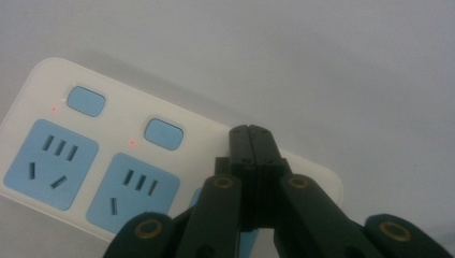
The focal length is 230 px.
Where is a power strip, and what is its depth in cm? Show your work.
Location: (109, 153)
Edge pixels: (78, 227), (135, 89)
Apparent size = sqrt((135 - 78)^2 + (227 - 89)^2) = 149 px
Physical size ≈ 6.9 cm
Distance from the camera = focal length * physical size / apparent size = 230 * 6.9 / 149 = 10.7 cm
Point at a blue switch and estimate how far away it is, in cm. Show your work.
Location: (86, 101)
Edge pixels: (70, 94), (102, 109)
Apparent size = sqrt((102 - 70)^2 + (109 - 94)^2) = 35 px
Physical size ≈ 1.8 cm
Distance from the camera = focal length * physical size / apparent size = 230 * 1.8 / 35 = 11.8 cm
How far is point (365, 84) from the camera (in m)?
0.15
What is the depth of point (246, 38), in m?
0.15
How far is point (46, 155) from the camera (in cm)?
10.9
